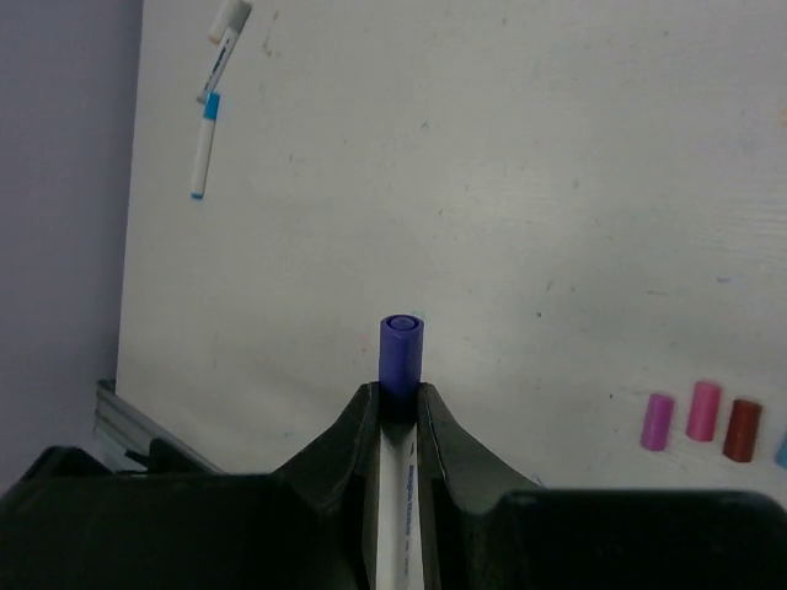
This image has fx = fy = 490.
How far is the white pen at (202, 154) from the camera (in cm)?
54.4
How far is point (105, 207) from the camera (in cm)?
71.0
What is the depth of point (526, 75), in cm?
31.9
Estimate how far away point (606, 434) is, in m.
0.29
